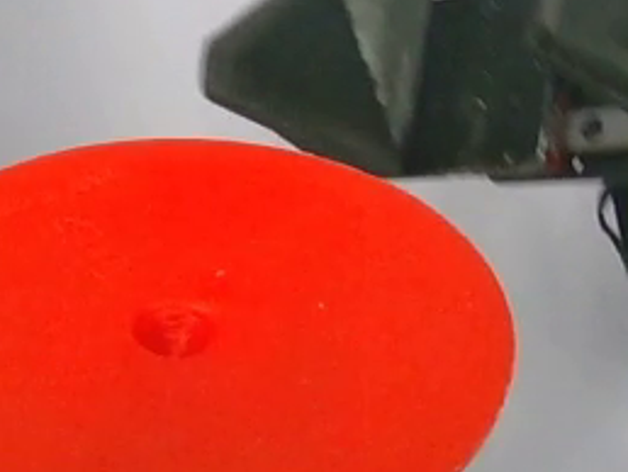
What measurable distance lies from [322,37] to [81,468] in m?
0.166

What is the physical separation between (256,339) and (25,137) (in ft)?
2.247

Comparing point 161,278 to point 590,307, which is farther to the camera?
point 590,307

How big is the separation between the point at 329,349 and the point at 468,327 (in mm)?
15

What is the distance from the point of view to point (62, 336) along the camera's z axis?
97 millimetres

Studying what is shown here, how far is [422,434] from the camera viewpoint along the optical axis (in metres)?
0.089

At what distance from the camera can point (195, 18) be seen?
0.680 meters

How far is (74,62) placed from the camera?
0.711 meters

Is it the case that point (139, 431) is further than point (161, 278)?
No

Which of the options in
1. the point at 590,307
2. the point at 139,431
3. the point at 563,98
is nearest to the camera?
the point at 139,431

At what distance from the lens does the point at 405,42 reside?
0.259 m

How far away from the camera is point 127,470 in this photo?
0.272ft

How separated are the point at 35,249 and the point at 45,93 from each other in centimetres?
64.8

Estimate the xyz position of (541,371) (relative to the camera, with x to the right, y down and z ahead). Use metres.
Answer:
(0.169, 0.102, 0.719)

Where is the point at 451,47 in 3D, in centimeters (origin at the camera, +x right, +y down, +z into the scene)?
(3.5, -4.8, 26.1)

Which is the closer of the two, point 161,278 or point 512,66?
point 161,278

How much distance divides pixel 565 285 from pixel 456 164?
0.463 meters

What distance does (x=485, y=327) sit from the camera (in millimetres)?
102

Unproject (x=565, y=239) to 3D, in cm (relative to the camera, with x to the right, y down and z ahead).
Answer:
(17.3, 0.4, 68.0)

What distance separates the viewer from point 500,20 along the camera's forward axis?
254mm

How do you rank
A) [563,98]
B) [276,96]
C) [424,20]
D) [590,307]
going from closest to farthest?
[276,96] → [563,98] → [424,20] → [590,307]

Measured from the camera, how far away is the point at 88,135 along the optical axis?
72.9 centimetres

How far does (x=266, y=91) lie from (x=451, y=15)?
2.73 inches
